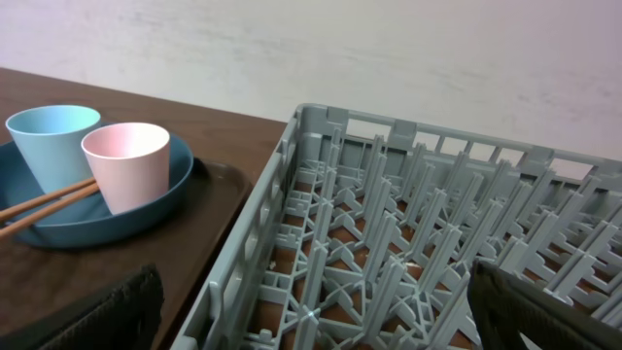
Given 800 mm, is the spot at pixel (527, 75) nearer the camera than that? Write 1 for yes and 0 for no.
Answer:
1
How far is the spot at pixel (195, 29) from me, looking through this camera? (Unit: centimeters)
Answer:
56.8 cm
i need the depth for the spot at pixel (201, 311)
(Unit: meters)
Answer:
0.158 m
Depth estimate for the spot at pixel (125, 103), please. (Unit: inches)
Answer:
23.4 in
